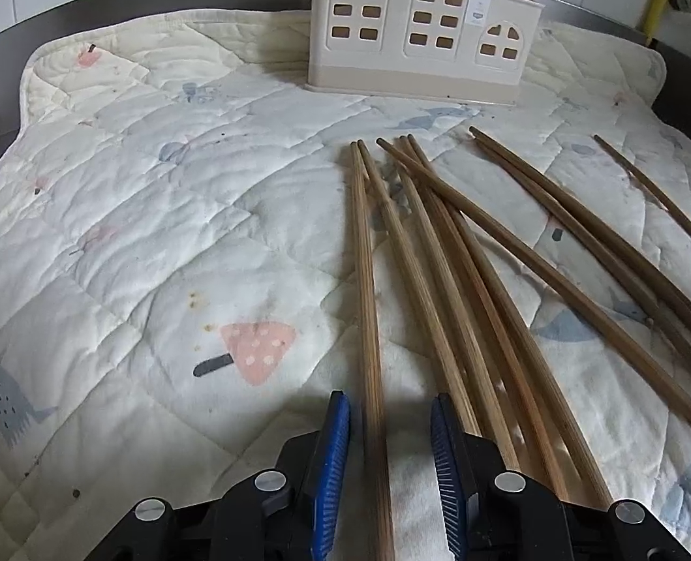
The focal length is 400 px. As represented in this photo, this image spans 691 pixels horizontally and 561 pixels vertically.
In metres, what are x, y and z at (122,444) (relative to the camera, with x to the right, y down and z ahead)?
(-0.075, 0.051, 0.109)

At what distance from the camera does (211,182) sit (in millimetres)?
207

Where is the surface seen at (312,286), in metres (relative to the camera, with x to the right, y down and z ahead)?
(-0.013, 0.002, 0.159)

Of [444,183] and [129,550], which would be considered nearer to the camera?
[129,550]

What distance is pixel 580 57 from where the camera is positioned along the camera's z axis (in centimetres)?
36.7

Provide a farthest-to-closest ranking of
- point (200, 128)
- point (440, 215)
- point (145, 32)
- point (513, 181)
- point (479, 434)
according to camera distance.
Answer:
point (145, 32) → point (200, 128) → point (513, 181) → point (440, 215) → point (479, 434)

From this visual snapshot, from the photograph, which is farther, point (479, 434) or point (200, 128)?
point (200, 128)

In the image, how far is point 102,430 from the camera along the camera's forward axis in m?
0.111

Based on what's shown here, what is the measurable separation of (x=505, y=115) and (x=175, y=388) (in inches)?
12.50

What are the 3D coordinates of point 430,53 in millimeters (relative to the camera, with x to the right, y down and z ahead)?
(63, -185, 284)

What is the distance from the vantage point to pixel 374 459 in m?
0.109

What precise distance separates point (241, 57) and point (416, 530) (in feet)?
1.283

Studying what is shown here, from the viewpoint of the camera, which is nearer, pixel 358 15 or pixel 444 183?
pixel 444 183

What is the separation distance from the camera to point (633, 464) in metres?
0.107

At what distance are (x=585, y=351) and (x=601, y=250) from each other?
2.80 inches

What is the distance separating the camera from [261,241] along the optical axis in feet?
0.577

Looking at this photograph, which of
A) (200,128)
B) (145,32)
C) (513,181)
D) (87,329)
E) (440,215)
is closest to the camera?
(87,329)

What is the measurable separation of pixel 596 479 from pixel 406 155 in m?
0.191

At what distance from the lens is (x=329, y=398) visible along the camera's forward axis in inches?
4.63

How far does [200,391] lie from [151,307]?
4.5cm

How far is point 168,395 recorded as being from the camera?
12.3 centimetres

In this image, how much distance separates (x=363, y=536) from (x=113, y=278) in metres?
0.144

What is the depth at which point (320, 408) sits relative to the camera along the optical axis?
12.4 cm
